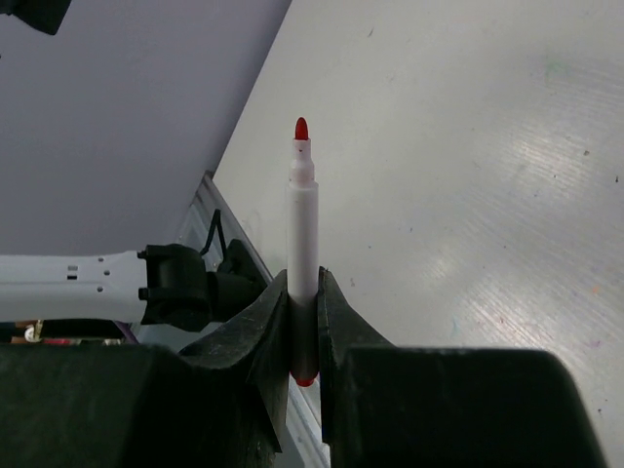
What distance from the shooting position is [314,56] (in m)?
0.512

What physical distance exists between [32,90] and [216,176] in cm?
28.1

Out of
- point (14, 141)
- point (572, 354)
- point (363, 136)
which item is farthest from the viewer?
point (14, 141)

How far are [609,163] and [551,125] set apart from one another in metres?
0.049

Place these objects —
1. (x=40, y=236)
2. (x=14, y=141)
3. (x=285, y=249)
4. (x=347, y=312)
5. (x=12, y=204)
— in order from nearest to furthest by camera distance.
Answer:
(x=347, y=312) → (x=285, y=249) → (x=14, y=141) → (x=12, y=204) → (x=40, y=236)

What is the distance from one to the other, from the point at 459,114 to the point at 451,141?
0.024 m

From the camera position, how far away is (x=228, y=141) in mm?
693

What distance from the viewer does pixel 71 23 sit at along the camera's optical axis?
0.500 metres

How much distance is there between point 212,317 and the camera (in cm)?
44.5

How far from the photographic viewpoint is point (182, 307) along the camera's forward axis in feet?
1.341

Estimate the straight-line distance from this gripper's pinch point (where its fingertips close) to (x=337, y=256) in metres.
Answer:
0.265

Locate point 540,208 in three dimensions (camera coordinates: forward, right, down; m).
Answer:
(0.268, 0.155, -0.017)

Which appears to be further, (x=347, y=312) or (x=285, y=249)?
(x=285, y=249)

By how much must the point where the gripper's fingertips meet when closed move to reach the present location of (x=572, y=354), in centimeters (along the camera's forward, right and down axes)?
(8.9, 16.4, 5.9)

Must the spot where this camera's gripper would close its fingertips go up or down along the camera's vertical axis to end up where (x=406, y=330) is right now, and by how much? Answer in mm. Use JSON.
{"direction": "down", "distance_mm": 67}

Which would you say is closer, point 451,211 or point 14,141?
point 451,211

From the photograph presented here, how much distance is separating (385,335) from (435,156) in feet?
0.549

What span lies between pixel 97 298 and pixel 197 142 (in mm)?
372

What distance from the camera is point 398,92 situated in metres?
0.388

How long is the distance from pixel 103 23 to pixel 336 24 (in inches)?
12.50

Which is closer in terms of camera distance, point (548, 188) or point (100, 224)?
point (548, 188)

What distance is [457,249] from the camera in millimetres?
310

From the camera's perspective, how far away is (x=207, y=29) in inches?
22.76

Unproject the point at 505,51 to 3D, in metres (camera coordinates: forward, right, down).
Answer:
(0.308, 0.151, -0.147)

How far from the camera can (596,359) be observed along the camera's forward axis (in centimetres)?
22.9

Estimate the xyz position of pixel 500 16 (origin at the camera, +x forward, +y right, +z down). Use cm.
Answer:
(31.6, 15.1, -18.0)

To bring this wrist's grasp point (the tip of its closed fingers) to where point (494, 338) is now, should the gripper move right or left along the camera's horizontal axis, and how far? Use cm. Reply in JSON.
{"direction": "right", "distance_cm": 13.2}
